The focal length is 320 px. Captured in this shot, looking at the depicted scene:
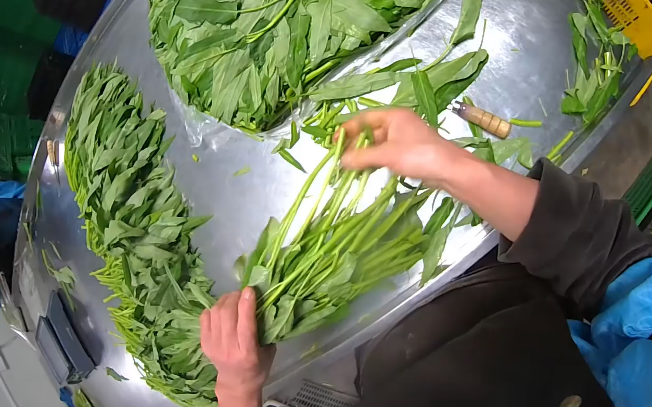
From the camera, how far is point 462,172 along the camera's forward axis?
0.267 metres

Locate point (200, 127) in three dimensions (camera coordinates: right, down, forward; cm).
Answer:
(-23.1, -13.1, 54.2)

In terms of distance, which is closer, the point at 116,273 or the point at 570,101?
the point at 570,101

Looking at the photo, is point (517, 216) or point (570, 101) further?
point (570, 101)

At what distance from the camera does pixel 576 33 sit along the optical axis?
0.360 meters

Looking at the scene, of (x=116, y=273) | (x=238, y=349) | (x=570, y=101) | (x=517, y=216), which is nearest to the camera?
(x=517, y=216)

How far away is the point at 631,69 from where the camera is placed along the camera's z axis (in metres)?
0.344

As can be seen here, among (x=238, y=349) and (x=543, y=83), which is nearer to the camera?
(x=238, y=349)

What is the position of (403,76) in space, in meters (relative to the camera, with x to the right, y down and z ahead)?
(0.120, -0.200, 0.468)

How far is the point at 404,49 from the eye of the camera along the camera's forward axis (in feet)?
1.563

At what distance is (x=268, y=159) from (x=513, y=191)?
40.3 cm

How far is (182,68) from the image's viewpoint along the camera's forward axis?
43.1 centimetres

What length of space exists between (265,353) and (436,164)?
0.907 ft

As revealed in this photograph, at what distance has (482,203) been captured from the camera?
27.7 centimetres

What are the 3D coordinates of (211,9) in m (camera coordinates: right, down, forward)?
(-0.188, -0.287, 0.404)

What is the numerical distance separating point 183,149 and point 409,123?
1.645ft

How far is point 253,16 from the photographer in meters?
0.422

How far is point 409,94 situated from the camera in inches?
18.35

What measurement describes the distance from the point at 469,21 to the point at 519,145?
8.61 inches

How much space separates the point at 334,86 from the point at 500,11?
1.058 ft

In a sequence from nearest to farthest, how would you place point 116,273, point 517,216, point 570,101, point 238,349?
point 517,216 < point 238,349 < point 570,101 < point 116,273

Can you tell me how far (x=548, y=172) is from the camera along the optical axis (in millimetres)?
247

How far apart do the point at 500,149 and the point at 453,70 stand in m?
0.147
